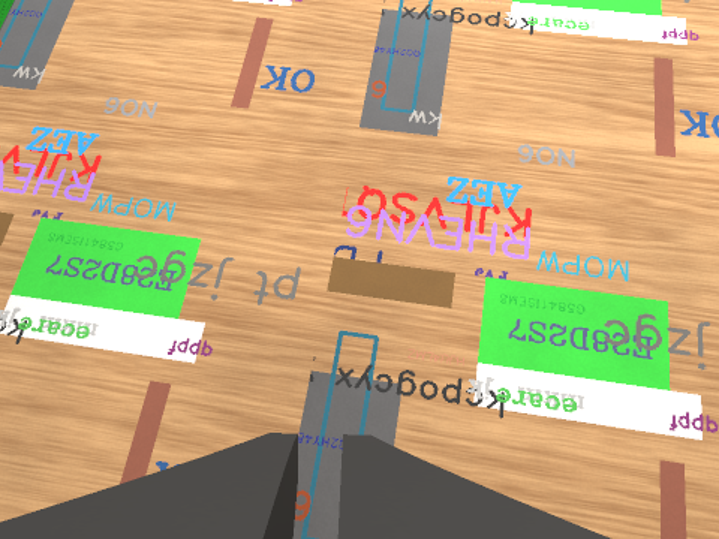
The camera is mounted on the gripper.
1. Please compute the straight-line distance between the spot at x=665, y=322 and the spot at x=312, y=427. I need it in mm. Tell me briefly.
roughly 115 millimetres
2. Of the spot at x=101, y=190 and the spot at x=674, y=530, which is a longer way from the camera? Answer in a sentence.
The spot at x=101, y=190 is further.
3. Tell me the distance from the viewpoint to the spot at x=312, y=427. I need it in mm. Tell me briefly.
About 233 millimetres from the camera.
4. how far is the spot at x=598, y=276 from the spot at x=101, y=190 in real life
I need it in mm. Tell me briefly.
~172 millimetres
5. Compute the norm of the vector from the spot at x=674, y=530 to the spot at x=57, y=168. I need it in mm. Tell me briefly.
231 millimetres
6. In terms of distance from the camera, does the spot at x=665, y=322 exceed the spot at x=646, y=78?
nope
